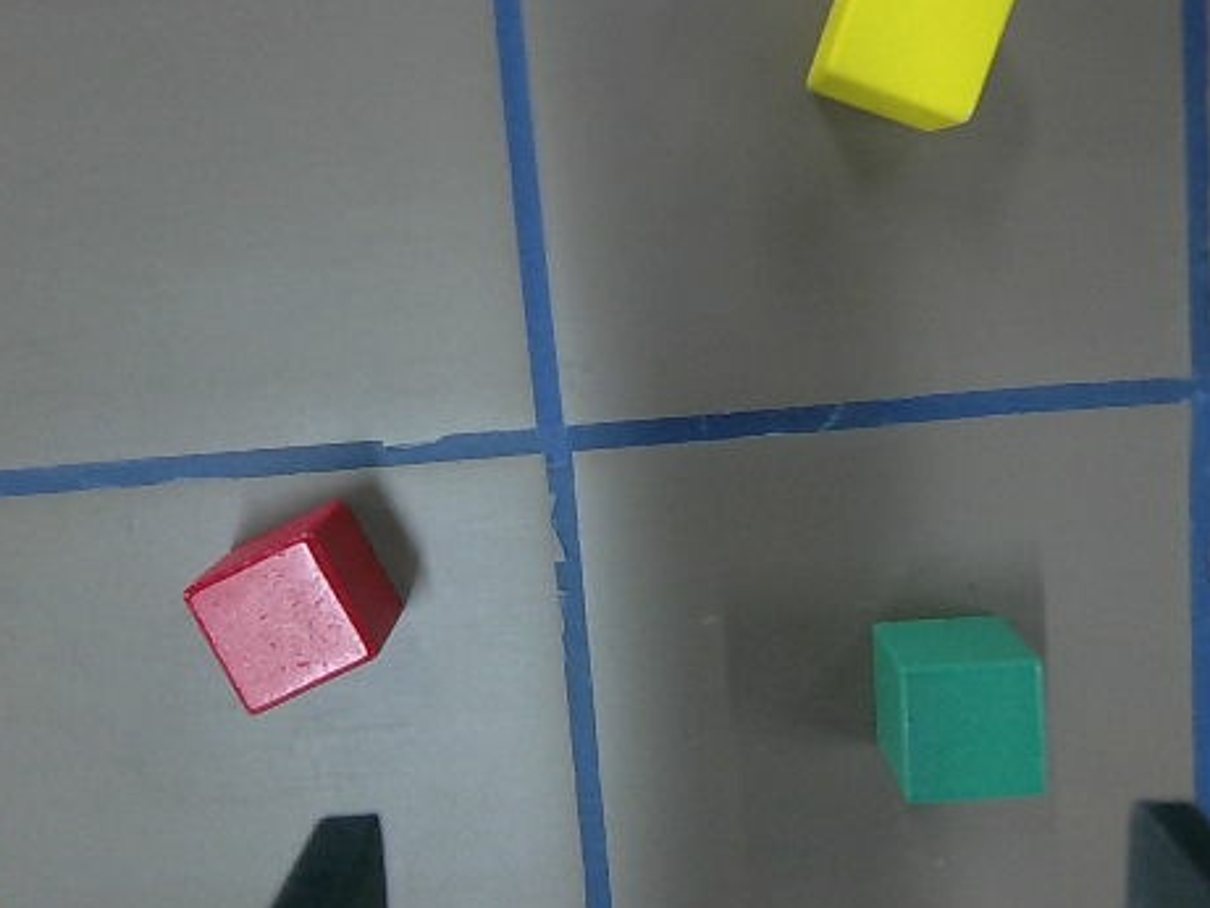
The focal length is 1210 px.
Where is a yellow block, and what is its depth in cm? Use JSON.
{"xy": [917, 19], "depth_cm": 35.2}
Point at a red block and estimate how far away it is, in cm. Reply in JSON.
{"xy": [297, 604], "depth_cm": 37.6}
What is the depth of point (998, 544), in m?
0.432
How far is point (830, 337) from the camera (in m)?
0.418
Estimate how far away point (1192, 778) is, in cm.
45.0
